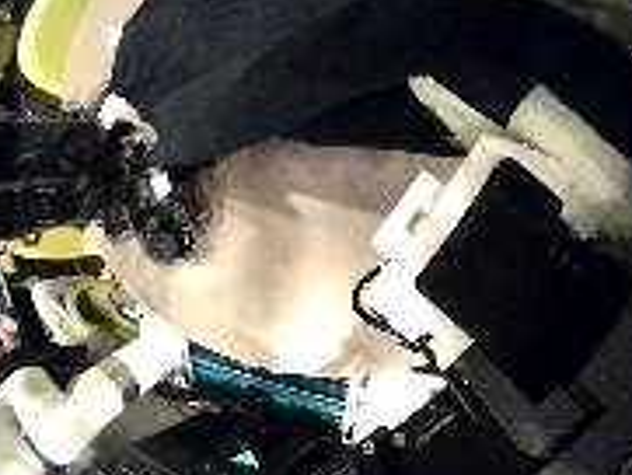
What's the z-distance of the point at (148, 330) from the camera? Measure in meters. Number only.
0.450
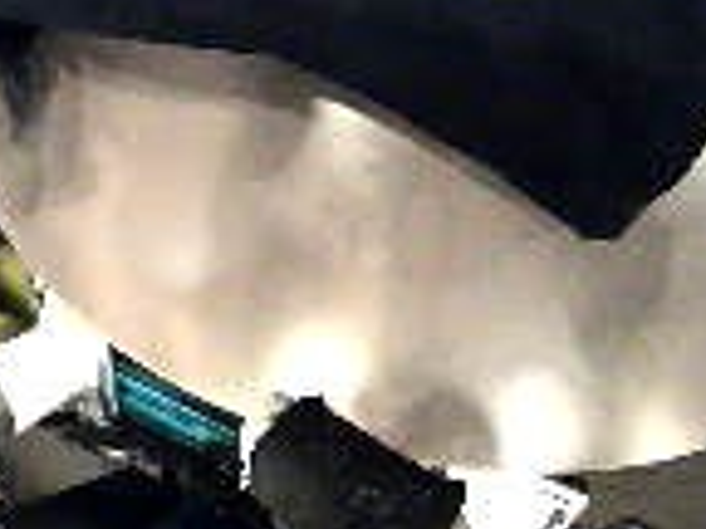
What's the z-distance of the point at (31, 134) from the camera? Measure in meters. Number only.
0.226
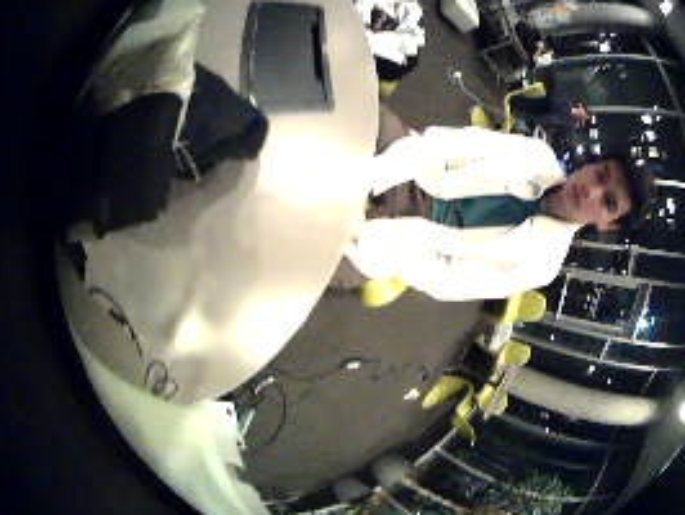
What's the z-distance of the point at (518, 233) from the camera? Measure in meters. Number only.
0.341
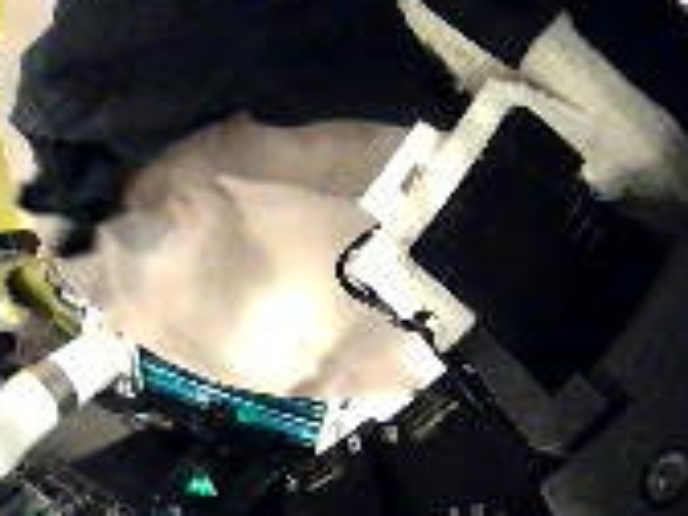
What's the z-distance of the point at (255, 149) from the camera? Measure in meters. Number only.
0.261
